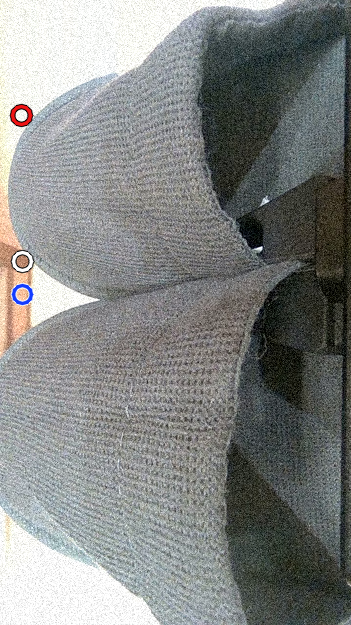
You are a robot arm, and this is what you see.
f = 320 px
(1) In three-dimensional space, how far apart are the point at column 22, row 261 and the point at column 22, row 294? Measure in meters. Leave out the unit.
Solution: 0.059
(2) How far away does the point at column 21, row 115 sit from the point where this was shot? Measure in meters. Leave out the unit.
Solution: 0.583
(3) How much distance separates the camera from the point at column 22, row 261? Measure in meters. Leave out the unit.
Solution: 0.559
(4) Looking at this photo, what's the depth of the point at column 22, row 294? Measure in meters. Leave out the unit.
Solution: 0.572
